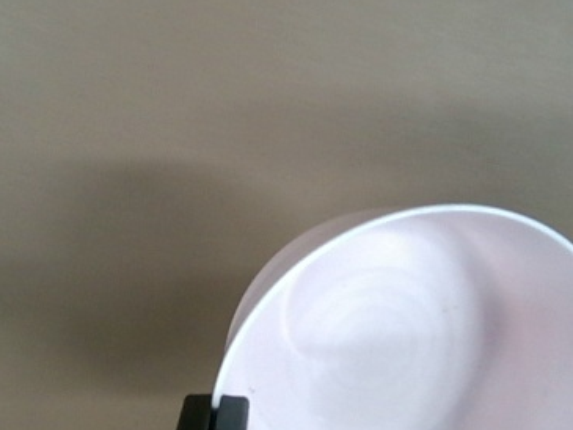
Prompt: Point to a white bowl, then give the depth in m. Format: JSON
Response: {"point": [437, 369], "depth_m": 0.205}

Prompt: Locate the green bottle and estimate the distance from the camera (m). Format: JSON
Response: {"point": null, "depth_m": null}

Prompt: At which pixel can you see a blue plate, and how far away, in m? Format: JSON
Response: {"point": null, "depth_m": null}

Prompt: Tell me how far into the scene pixel (374, 167) sits, measured from the camera. [m] Format: JSON
Response: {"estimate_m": 0.306}

Prompt: What depth would a depth sensor at the camera report for pixel (532, 276)? [m] Format: JSON
Response: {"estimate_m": 0.181}

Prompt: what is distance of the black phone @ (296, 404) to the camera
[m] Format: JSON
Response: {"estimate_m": null}

